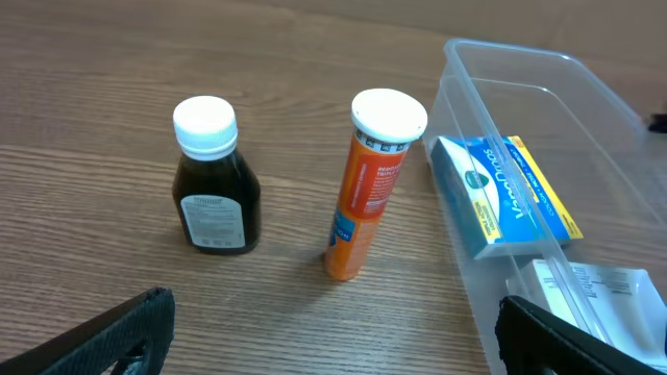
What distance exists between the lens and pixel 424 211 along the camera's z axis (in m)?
0.291

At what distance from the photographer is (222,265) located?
0.233 meters

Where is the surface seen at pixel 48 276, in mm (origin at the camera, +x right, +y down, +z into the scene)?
(-181, 55, 211)

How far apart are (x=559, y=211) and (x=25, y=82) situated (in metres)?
0.501

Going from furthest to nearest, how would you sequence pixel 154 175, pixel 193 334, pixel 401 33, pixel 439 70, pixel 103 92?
1. pixel 401 33
2. pixel 439 70
3. pixel 103 92
4. pixel 154 175
5. pixel 193 334

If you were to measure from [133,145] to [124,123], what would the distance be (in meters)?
0.034

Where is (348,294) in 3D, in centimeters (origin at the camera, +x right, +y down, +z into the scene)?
(0.9, 7.2, 23.2)

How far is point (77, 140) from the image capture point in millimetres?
290

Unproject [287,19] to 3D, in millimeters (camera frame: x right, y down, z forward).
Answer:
(-72, -256, 509)

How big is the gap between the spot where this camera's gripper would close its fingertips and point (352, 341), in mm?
132

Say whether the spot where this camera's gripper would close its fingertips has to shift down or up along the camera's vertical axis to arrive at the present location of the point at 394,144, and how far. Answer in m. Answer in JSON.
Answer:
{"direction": "up", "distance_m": 0.053}

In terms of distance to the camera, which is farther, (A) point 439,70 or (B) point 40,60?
(A) point 439,70

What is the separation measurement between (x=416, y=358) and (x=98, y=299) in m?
0.200

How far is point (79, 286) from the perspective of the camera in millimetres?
209

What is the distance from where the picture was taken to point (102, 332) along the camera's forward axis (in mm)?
67

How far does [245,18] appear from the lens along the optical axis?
1.623 feet

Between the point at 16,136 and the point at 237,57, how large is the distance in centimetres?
23.2

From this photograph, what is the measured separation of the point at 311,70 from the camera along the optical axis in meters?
0.422

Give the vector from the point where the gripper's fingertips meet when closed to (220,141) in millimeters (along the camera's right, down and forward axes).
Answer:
(-56, -57, 72)

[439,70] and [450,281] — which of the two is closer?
[450,281]

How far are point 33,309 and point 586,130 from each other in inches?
17.13

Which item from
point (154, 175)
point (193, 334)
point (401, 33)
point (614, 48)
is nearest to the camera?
point (193, 334)

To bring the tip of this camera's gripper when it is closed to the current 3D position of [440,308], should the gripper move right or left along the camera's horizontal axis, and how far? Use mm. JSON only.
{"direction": "right", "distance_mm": 74}

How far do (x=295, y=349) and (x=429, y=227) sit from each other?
14.4cm

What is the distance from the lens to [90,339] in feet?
0.211

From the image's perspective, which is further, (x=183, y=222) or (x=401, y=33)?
(x=401, y=33)

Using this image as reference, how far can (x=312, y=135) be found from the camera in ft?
1.107
